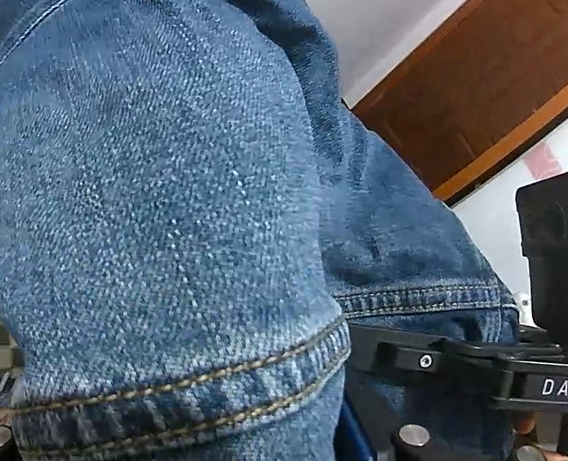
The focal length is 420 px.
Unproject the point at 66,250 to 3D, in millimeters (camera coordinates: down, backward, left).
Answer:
(3, -65, 37)

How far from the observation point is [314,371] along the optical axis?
0.234 feet

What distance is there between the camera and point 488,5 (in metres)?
1.754

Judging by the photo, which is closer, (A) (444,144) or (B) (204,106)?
(B) (204,106)

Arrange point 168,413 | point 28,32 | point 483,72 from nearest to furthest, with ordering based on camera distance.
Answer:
point 168,413, point 28,32, point 483,72

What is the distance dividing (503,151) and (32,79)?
1366 millimetres

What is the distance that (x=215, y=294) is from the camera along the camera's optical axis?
0.218 ft

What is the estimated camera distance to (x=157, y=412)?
2.29 inches

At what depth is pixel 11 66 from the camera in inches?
3.07

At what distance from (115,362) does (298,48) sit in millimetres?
99

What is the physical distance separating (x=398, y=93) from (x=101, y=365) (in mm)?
2341

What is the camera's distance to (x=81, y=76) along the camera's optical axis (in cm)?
7.5

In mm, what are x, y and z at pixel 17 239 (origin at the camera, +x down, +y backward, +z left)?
(1, -65, 48)

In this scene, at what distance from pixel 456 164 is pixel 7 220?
6.807ft

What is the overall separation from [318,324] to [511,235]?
1.351 m

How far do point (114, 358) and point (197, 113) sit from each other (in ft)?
0.152

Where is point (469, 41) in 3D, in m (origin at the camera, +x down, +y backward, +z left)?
(-0.958, -1.851, -0.992)

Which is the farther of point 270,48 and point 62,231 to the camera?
point 270,48

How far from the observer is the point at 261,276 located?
0.071 metres

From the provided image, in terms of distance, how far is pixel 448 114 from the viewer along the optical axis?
1946 mm

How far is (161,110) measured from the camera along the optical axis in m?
0.074

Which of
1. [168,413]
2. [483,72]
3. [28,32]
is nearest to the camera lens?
[168,413]
